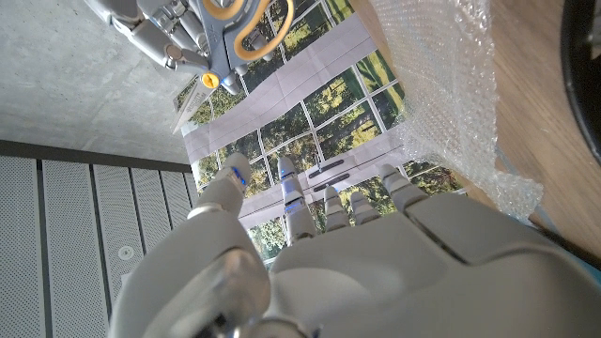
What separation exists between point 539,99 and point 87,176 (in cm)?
171.0

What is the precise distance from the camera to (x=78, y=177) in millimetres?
1144

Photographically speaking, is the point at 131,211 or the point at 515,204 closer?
the point at 515,204

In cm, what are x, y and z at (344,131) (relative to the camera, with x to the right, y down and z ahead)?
(15.5, -12.4, 66.6)

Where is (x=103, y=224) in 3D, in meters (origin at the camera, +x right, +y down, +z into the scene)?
(-1.040, 0.252, 1.134)

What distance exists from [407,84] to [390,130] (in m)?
0.129

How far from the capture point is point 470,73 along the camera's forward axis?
0.658 feet

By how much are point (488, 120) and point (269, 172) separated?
23.93 inches

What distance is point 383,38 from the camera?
1.788 feet

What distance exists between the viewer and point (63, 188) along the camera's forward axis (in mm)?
1072

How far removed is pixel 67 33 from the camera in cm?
74.8

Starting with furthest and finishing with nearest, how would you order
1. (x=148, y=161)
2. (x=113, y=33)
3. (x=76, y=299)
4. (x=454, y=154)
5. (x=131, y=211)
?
1. (x=148, y=161)
2. (x=131, y=211)
3. (x=76, y=299)
4. (x=113, y=33)
5. (x=454, y=154)

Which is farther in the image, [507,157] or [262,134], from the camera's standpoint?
[262,134]

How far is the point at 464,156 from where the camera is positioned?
11.24 inches

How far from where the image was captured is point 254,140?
798 mm

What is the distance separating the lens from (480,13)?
0.160 metres

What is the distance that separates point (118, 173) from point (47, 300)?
0.670 m
